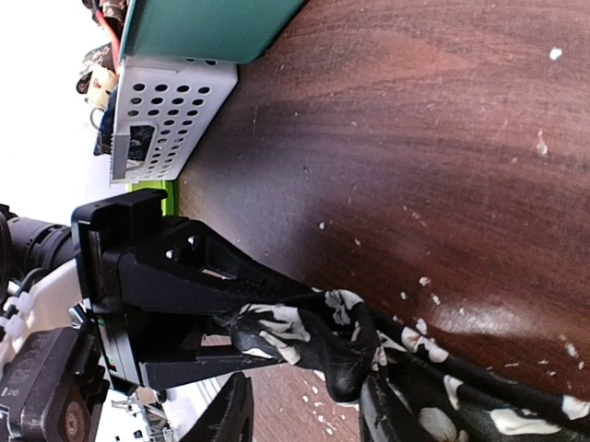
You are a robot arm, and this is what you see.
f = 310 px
sideways and up-down end effector shift to the white basket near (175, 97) = Left 3.5 in, up 3.4 in.
TCP line-up move for the green compartment tray near (232, 31) = Left 1.5 in, up 4.7 in.
the green compartment tray near (232, 31) forward separation from the jaw tips along the tool axis = 4.2 in.
